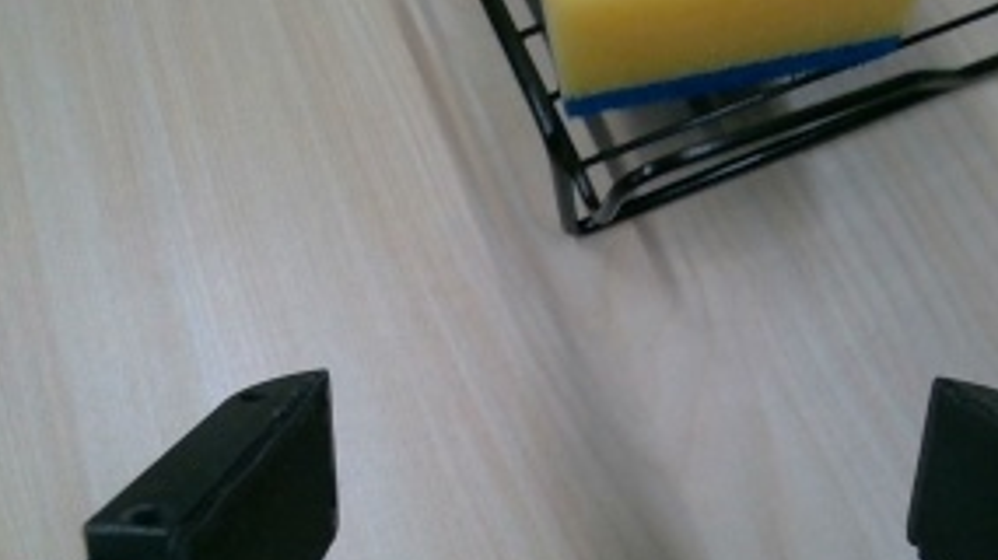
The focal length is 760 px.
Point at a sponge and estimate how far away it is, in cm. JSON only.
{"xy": [688, 15], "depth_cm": 13.5}
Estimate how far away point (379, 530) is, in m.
0.17
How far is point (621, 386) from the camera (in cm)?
17.8
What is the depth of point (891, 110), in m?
0.19
